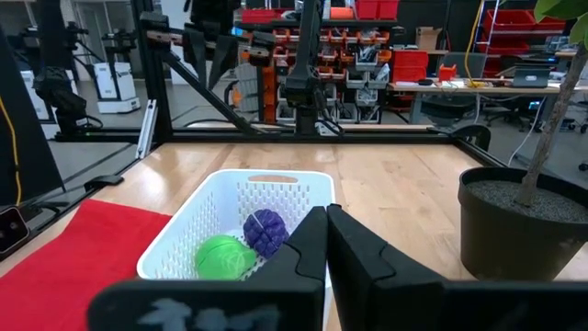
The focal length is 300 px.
Q1. Can you see whether the point at (351, 142) or the point at (104, 308) is farther from the camera?
A1. The point at (351, 142)

Q2. Work out how far the point at (280, 64) is from the camera's viewpoint. [centimeters]
A2. 229.5 centimeters

Q3. depth of the point at (128, 231)
[centimeters]
A3. 36.9 centimeters

Q4. The point at (540, 78) — depth in centimeters?
A4. 218.0 centimeters

Q5. Please report the distance between the lens and the point at (72, 314). [centimeters]
A5. 26.3 centimeters

Q6. Depth of the point at (213, 47) from the viewer in centimeters?
A6. 42.1 centimeters

Q7. Estimate the real-world distance between the point at (540, 78) and the point at (213, 47). [centimeters]
A7. 266.3 centimeters

